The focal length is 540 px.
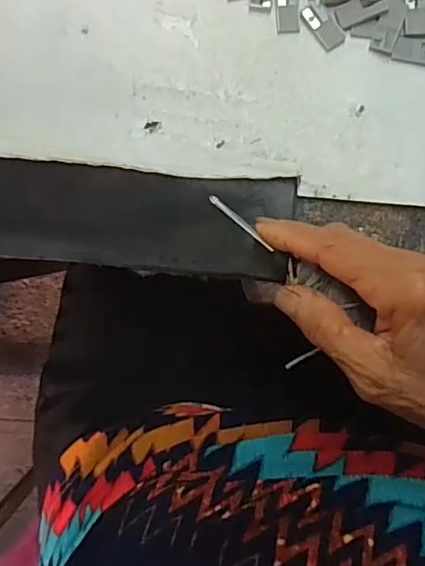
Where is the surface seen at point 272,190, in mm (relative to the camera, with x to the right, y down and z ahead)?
(33, -50, 287)

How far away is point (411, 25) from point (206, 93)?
0.398ft

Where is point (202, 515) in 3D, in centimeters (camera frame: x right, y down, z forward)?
(-0.4, 11.1, 28.3)

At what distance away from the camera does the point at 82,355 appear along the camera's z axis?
433 millimetres

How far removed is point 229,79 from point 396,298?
0.524ft

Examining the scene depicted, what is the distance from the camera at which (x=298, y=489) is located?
0.913ft

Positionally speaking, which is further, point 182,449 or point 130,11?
point 182,449

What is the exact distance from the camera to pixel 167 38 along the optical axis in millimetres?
297

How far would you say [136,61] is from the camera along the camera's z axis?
0.299 m

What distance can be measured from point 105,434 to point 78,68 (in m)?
0.246

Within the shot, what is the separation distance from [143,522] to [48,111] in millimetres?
220

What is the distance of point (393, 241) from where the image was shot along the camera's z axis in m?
0.300

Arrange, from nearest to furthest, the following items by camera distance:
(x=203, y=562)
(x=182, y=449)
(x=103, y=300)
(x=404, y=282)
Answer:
(x=404, y=282)
(x=203, y=562)
(x=182, y=449)
(x=103, y=300)

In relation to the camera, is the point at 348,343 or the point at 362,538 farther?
the point at 362,538

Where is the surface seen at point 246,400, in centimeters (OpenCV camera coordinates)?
(2.6, 8.5, 41.6)

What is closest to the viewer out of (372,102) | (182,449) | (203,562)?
(203,562)

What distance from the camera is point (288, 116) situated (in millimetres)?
296

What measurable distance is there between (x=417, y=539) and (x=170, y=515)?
11.8cm

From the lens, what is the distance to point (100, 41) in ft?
0.984

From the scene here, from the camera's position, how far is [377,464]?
30.7 cm

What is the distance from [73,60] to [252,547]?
266mm

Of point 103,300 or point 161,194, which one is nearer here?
point 161,194

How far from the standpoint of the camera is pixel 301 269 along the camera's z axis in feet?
0.840
